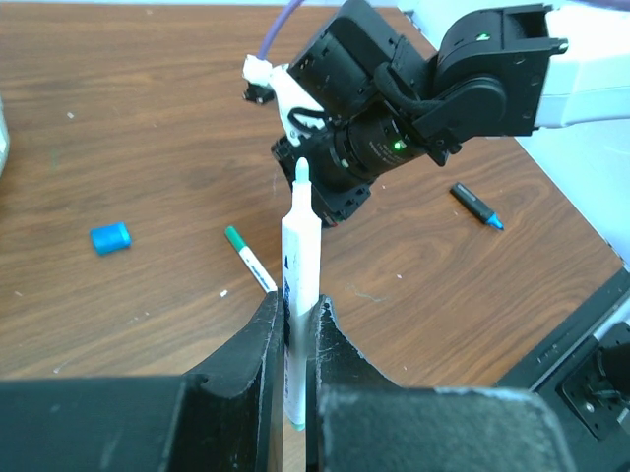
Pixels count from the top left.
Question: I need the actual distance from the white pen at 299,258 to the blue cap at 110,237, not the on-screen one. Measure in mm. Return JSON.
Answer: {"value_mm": 308}

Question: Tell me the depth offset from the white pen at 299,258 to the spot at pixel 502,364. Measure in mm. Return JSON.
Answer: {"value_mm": 340}

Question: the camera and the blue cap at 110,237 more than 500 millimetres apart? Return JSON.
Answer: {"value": false}

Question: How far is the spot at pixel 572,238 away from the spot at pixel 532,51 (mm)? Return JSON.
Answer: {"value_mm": 534}

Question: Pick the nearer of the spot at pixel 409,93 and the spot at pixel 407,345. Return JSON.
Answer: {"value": "spot at pixel 409,93"}

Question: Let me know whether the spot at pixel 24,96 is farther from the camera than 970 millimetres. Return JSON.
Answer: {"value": false}

